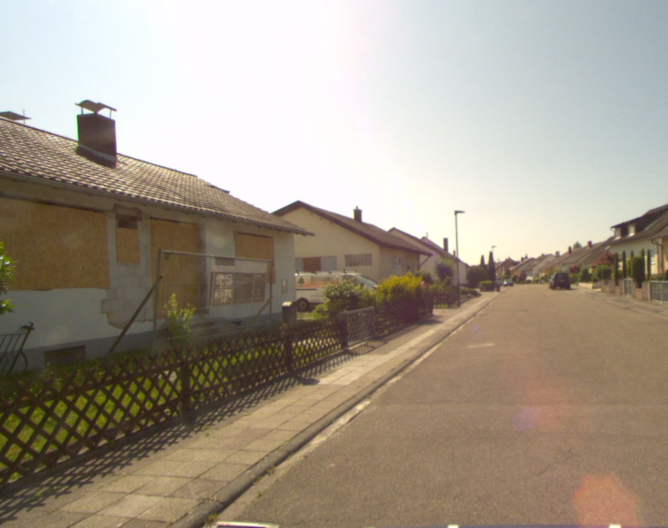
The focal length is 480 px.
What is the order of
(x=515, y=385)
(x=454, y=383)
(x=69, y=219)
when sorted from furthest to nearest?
(x=69, y=219)
(x=454, y=383)
(x=515, y=385)

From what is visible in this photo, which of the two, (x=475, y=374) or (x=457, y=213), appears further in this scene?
(x=457, y=213)

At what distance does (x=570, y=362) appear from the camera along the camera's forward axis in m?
8.28

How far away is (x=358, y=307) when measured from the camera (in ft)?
45.2

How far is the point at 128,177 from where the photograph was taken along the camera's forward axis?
15.2m

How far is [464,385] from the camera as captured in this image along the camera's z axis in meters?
7.29

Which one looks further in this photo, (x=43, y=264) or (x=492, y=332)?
(x=492, y=332)

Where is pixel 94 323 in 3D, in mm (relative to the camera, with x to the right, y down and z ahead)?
(-4600, 1239, 11256)

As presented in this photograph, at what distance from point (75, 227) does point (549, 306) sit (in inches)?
766

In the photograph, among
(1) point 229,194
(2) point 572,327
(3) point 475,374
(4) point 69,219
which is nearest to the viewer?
(3) point 475,374

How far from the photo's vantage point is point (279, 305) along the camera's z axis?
1803 cm

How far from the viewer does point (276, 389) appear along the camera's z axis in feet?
25.9

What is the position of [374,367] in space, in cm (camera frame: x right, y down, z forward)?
(86, 200, 926)

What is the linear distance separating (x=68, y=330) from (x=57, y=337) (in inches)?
10.4

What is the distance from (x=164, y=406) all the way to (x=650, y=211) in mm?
59029

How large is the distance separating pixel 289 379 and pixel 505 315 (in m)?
13.5

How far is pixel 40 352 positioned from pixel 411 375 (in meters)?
6.72

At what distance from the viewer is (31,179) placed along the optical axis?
982 cm

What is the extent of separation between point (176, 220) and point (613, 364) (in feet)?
35.9

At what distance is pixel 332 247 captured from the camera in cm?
3081

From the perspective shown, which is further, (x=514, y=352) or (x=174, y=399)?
(x=514, y=352)

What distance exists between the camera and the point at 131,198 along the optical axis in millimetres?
11840

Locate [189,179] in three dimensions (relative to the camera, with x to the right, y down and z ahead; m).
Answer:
(-5.29, -3.33, 21.35)
